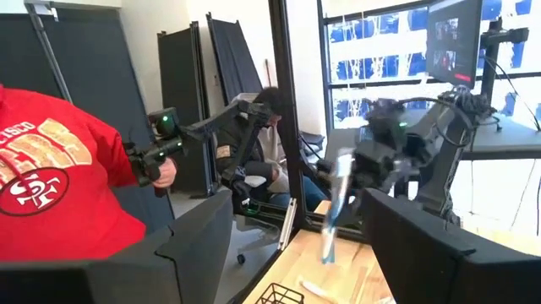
[request] What is the forward (approach-axis) distance from the jaw tips to the plastic-wrapped toothbrush at pixel (x=341, y=173) in centimetres?
[reply] About 28.5 centimeters, forward only.
[request] Give the horizontal offset in the image from the fingertips to the plastic-wrapped toothbrush at pixel (x=341, y=173). I need it in centimetres.
[reply] About 8.8 centimeters right.
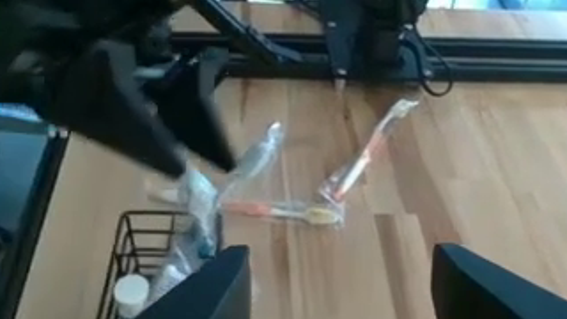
[request] What is the forward (approach-axis) distance from the jaw tips to the white cap at pixel (x=130, y=293) in centimetres?
[reply] About 22.5 centimeters, forward only.
[request] Give the horizontal offset in the image from the fingertips to the white cap at pixel (x=130, y=293). I need it in centimetres.
[reply] About 12.1 centimeters left.
